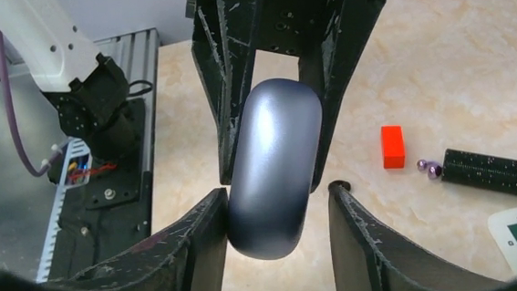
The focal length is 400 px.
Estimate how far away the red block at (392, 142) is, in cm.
50.5
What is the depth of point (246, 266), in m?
0.433
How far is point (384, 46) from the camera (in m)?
0.646
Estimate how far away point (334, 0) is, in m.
0.160
